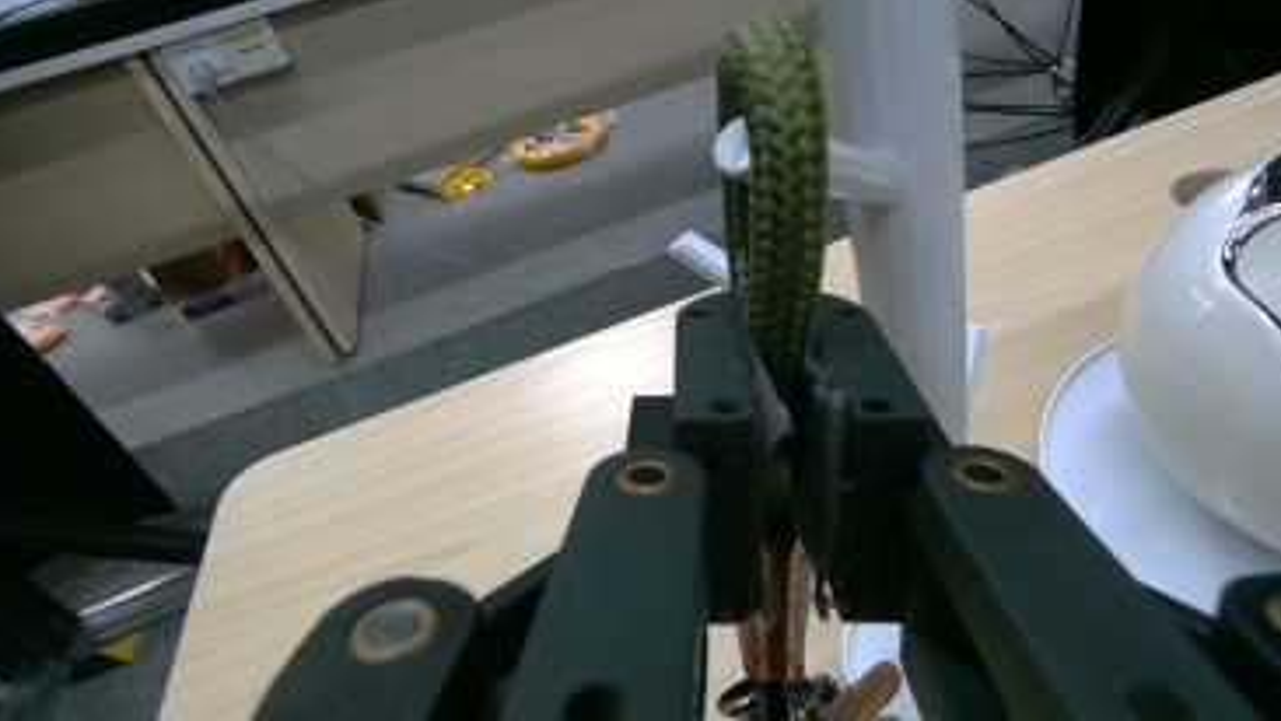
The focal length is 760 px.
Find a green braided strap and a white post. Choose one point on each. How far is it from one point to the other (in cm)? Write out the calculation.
Green braided strap: pixel (771, 197), depth ≈ 8.1 cm
White post: pixel (894, 145), depth ≈ 11.6 cm
Gap in the image plane ≈ 2.6 cm
Depth gap = 11.6 - 8.1 = 3.5 cm
Total distance = sqrt(gap in the image plane^2 + depth gap^2) = sqrt(2.6^2 + 3.5^2) = 4.4 cm
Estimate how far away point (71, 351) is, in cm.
184.7
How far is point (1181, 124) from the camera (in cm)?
47.3
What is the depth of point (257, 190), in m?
1.383
